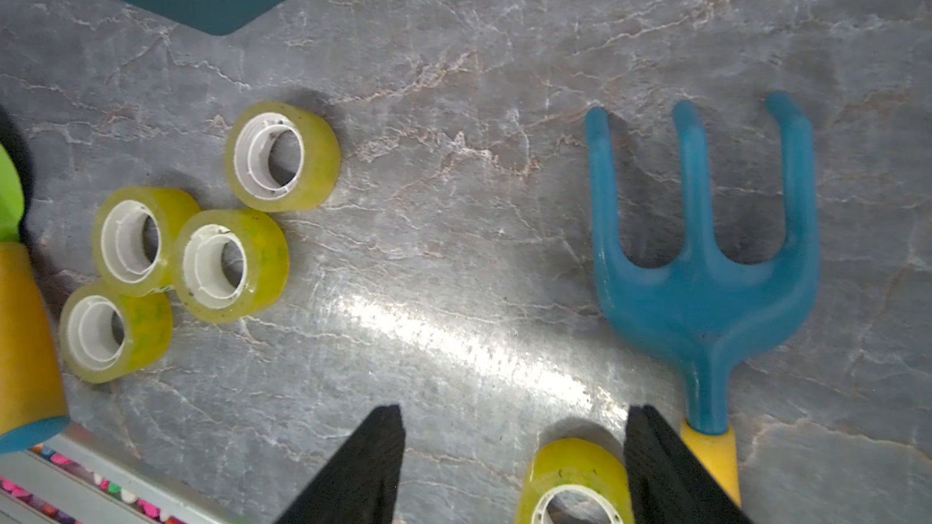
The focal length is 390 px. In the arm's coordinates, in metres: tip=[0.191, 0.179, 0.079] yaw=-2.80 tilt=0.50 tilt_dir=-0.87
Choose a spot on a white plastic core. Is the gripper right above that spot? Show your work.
White plastic core: at (269, 124)
Where the gripper would land: (541, 340)
Offset right in the picture ~ -0.120 m
Offset up in the picture ~ 0.085 m
Picture right, in the arm's axes = (cos(yaw), sin(yaw)) = (cos(-2.80), sin(-2.80)) = (-0.942, -0.335)
Picture up, in the arm's axes = (-sin(yaw), cos(yaw)) = (0.335, -0.942)
Move = offset right * picture right + offset up * picture up = -0.120 * (-0.942, -0.335) + 0.085 * (0.335, -0.942) = (0.142, -0.040) m
Target = tip + move = (0.191, 0.179) + (0.142, -0.040) = (0.333, 0.139) m
Distance to move = sqrt(0.142**2 + (-0.040)**2) = 0.148 m
Lined up (within 0.02 m)? 0.148 >= 0.02, so no
